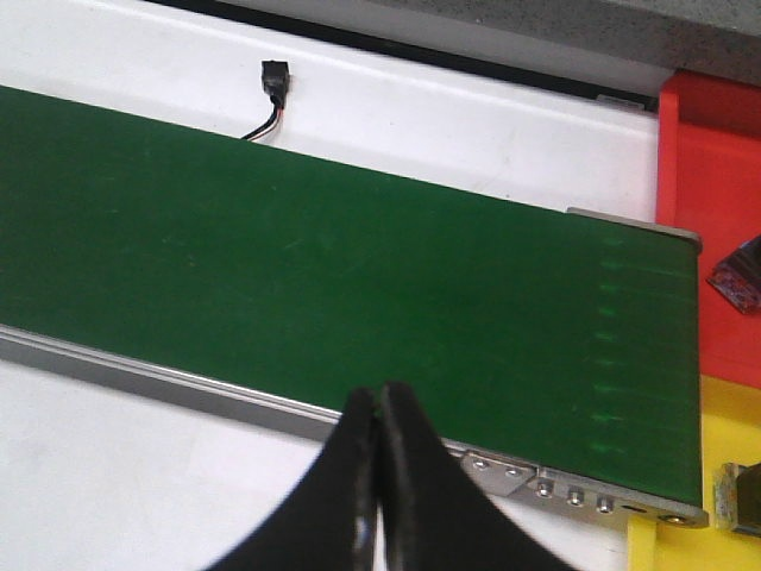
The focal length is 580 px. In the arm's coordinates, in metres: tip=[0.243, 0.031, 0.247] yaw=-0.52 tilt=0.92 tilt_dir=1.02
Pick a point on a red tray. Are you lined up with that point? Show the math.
Red tray: at (709, 149)
Going straight down, the gripper lands at: (380, 547)
Error right in the image ≈ 0.264 m
Error up in the image ≈ 0.288 m
Image right, in the arm's axes = (cos(yaw), sin(yaw)) = (cos(-0.52), sin(-0.52)) = (0.868, -0.497)
Image up, in the arm's axes = (-sin(yaw), cos(yaw)) = (0.497, 0.868)
Move = error right × image right + error up × image up = 0.264 × (0.868, -0.497) + 0.288 × (0.497, 0.868) = (0.372, 0.119) m
New position = tip + move = (0.243, 0.031) + (0.372, 0.119) = (0.615, 0.150) m
Length of the move = √(0.372² + 0.119²) = 0.391 m
Lined up (within 0.02 m)? 0.391 ≥ 0.02, so no
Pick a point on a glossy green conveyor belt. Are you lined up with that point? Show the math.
Glossy green conveyor belt: at (287, 274)
Going straight down, the gripper lands at: (380, 547)
Error right in the image ≈ -0.048 m
Error up in the image ≈ 0.135 m
Image right, in the arm's axes = (cos(yaw), sin(yaw)) = (cos(-0.52), sin(-0.52)) = (0.868, -0.497)
Image up, in the arm's axes = (-sin(yaw), cos(yaw)) = (0.497, 0.868)
Move = error right × image right + error up × image up = -0.048 × (0.868, -0.497) + 0.135 × (0.497, 0.868) = (0.025, 0.141) m
New position = tip + move = (0.243, 0.031) + (0.025, 0.141) = (0.268, 0.172) m
Length of the move = √(0.025² + 0.141²) = 0.143 m
Lined up (within 0.02 m)? 0.143 ≥ 0.02, so no
